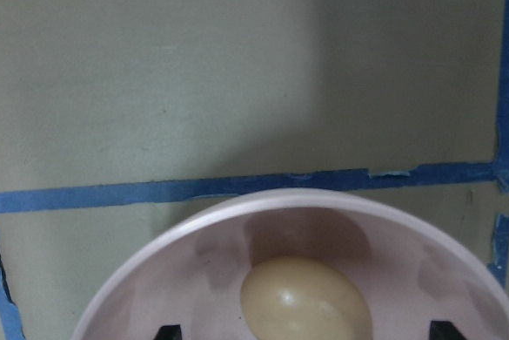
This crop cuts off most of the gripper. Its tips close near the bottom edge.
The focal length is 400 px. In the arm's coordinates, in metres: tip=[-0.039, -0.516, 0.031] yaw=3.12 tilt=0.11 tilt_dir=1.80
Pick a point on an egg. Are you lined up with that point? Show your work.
Egg: pixel (305, 312)
Spot straight below the gripper: (302, 333)
Error right in the image ≈ 0.001 m
Error up in the image ≈ 0.009 m
Image right, in the arm's axes = (cos(yaw), sin(yaw)) = (cos(3.12), sin(3.12)) = (-1.000, 0.022)
Image up, in the arm's axes = (-sin(yaw), cos(yaw)) = (-0.022, -1.000)
Move = error right × image right + error up × image up = 0.001 × (-1.000, 0.022) + 0.009 × (-0.022, -1.000) = (-0.001, -0.009) m
New position = tip + move = (-0.039, -0.516) + (-0.001, -0.009) = (-0.040, -0.525) m
Length of the move = √((-0.001)² + (-0.009)²) = 0.009 m
Lined up (within 0.02 m)? 0.009 < 0.02, so yes
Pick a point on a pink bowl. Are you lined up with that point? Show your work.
Pink bowl: pixel (399, 249)
Spot straight below the gripper: (302, 333)
Error right in the image ≈ 0.042 m
Error up in the image ≈ 0.028 m
Image right, in the arm's axes = (cos(yaw), sin(yaw)) = (cos(3.12), sin(3.12)) = (-1.000, 0.022)
Image up, in the arm's axes = (-sin(yaw), cos(yaw)) = (-0.022, -1.000)
Move = error right × image right + error up × image up = 0.042 × (-1.000, 0.022) + 0.028 × (-0.022, -1.000) = (-0.043, -0.027) m
New position = tip + move = (-0.039, -0.516) + (-0.043, -0.027) = (-0.082, -0.543) m
Length of the move = √((-0.043)² + (-0.027)²) = 0.051 m
Lined up (within 0.02 m)? 0.051 ≥ 0.02, so no
